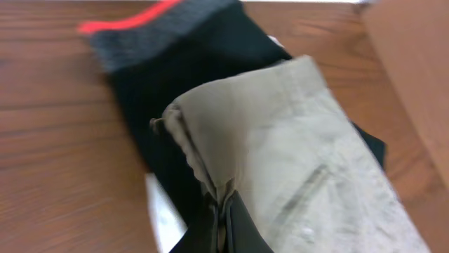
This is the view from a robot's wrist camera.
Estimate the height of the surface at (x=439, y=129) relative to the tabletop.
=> 0.026 meters
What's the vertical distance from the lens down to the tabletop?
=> 0.222 meters
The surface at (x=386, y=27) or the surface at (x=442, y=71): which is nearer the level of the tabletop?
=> the surface at (x=386, y=27)
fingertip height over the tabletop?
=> 0.127 meters
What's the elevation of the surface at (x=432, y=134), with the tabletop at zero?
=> 0.016 meters
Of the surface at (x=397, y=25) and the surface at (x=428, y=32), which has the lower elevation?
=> the surface at (x=397, y=25)
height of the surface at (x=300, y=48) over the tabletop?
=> 0.000 meters
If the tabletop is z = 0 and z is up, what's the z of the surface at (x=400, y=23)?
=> 0.040 meters
